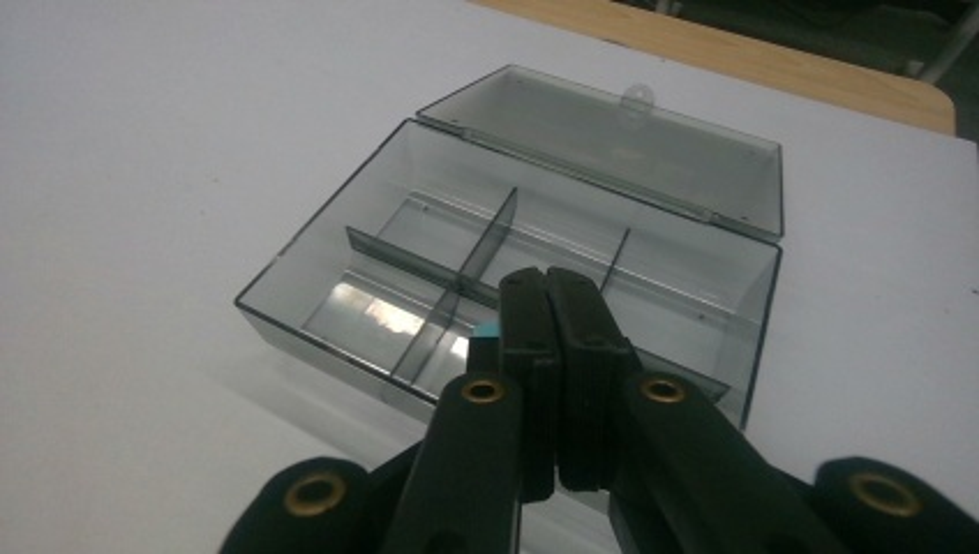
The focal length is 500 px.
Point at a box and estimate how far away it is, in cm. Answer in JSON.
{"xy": [541, 174], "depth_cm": 24.0}
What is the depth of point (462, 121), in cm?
31.4
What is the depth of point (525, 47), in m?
0.367
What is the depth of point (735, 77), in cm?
36.2
